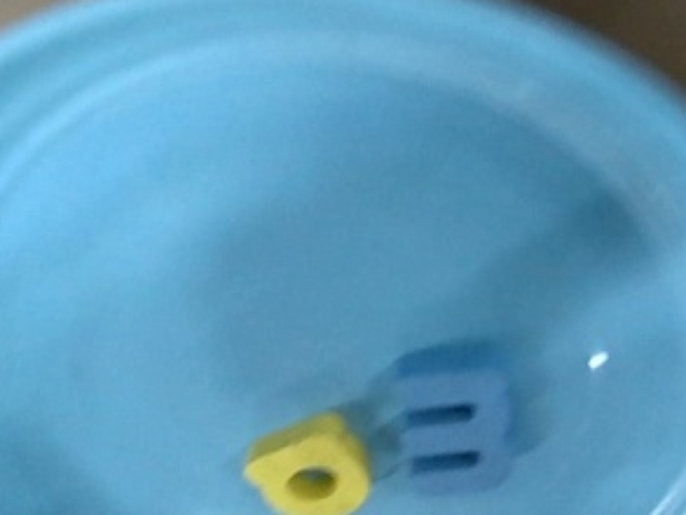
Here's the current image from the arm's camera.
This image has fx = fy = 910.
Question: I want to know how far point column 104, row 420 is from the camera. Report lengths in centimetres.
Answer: 20.6

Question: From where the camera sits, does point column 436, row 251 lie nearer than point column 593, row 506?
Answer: Yes.

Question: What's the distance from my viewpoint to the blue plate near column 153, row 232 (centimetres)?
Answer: 18.1

